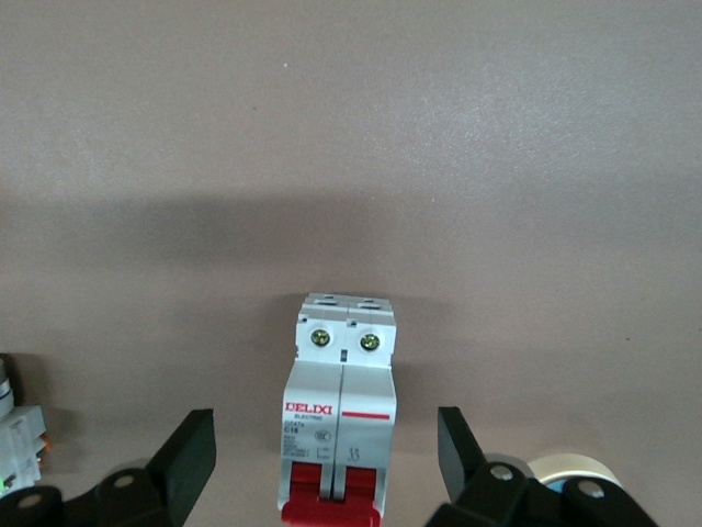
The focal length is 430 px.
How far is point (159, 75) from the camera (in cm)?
17.7
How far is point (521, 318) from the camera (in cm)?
19.5
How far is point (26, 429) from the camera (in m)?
0.204
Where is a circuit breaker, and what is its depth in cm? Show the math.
Position in the image: (340, 416)
Edges: (282, 408), (395, 415)
Apparent size = sqrt((395 - 282)^2 + (415 - 408)^2) = 113 px
Actual size ≈ 3.7 cm
Depth = focal length * actual size / apparent size = 430 * 3.7 / 113 = 14.1 cm
